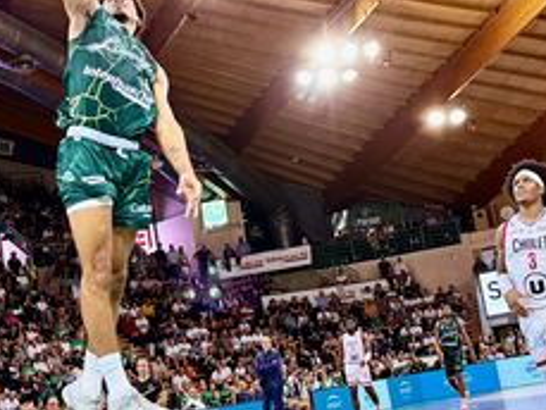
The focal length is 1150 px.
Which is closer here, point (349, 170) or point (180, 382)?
point (180, 382)

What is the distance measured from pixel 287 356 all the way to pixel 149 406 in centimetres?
2610

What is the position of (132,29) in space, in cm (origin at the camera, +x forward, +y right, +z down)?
(466, -57, -72)

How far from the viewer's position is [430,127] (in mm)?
29354

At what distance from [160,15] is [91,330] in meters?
19.2

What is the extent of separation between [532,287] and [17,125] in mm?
29931

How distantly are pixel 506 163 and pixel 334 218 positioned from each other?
6935mm

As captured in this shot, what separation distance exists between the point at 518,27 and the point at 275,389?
8853 mm

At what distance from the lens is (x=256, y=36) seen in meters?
25.5

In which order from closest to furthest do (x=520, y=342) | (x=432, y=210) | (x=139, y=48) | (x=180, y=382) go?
(x=139, y=48)
(x=180, y=382)
(x=520, y=342)
(x=432, y=210)

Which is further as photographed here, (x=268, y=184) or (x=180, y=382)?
(x=268, y=184)

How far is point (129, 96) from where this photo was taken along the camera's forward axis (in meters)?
4.45

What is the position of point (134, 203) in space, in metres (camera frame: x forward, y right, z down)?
(4.54, -0.54, -0.01)

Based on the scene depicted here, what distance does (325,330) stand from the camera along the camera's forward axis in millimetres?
32775

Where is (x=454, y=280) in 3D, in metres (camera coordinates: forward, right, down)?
(36.83, 5.70, 2.34)

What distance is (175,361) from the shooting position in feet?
84.9

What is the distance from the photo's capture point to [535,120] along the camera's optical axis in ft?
103

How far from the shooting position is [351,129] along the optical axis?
32568 millimetres

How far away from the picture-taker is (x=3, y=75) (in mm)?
26349

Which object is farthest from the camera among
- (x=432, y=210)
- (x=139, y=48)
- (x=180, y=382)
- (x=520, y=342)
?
(x=432, y=210)

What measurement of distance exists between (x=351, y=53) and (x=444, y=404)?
7.36 m

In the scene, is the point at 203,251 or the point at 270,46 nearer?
the point at 270,46

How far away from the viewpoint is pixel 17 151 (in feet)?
120
